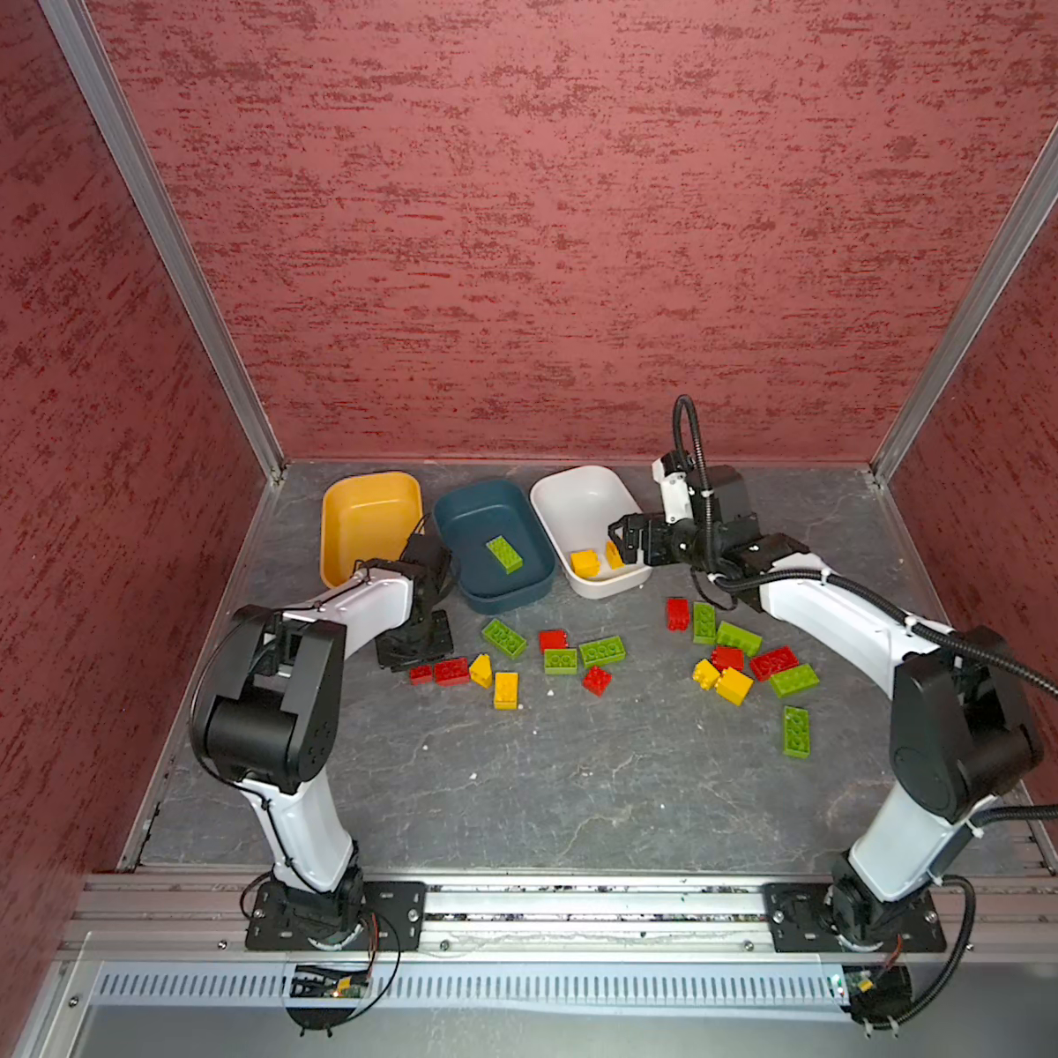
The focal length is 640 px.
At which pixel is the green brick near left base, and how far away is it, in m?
(510, 562), 1.074 m
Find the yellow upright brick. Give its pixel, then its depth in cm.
(506, 685), 93.9 cm
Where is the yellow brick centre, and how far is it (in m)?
(584, 563), 1.053 m
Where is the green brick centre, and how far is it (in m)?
(610, 650), 0.965 m
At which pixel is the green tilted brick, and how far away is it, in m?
(496, 631), 0.988 m
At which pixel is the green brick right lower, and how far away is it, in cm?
(786, 682), 94.0 cm
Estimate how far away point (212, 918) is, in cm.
76.6
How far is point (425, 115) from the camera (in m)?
0.796
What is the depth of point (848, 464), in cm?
126.5
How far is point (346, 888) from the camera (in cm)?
66.4
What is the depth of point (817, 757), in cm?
88.6
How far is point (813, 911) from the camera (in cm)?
75.5
